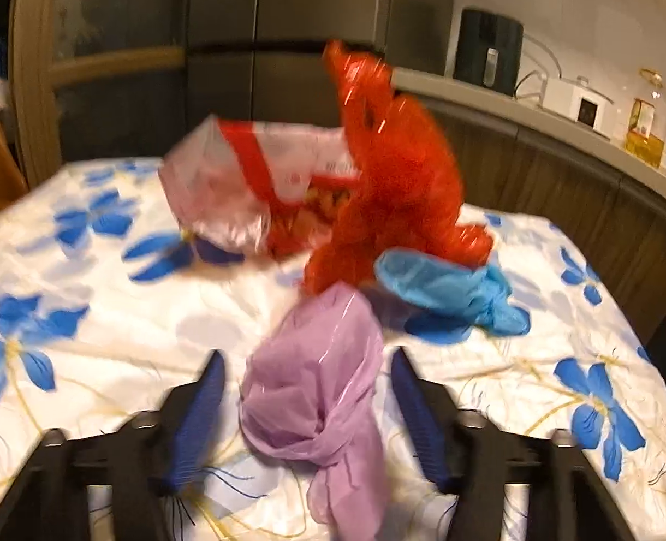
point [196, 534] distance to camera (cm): 8.4
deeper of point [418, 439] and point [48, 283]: point [48, 283]
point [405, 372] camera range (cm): 10.6
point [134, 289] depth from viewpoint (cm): 18.3
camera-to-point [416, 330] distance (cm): 19.1
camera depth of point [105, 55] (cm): 70.1
